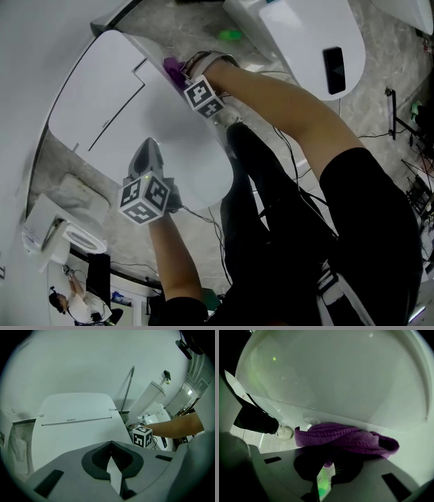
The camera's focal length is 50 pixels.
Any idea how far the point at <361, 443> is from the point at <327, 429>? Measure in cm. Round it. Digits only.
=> 6
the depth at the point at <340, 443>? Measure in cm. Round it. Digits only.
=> 8
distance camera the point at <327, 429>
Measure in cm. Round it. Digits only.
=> 9
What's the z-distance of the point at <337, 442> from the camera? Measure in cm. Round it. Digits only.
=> 9
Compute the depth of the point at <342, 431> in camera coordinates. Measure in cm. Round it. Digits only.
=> 9
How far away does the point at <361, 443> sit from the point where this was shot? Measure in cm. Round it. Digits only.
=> 7
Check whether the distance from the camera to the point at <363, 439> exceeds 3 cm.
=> Yes.
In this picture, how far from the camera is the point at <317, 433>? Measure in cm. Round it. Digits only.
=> 9
